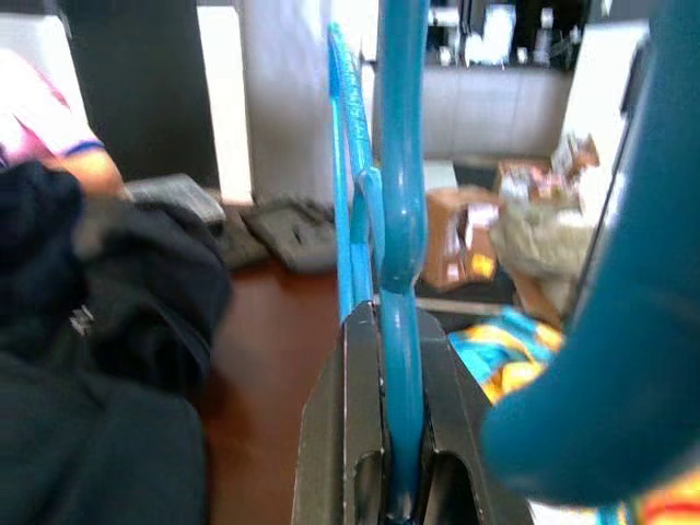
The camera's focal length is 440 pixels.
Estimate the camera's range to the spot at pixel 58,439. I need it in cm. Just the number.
22.7
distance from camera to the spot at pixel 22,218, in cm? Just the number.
30.9
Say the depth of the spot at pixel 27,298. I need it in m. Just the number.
0.310
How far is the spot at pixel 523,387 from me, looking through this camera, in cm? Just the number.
6.0
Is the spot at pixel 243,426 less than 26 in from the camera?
Yep
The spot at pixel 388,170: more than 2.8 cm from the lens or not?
Yep
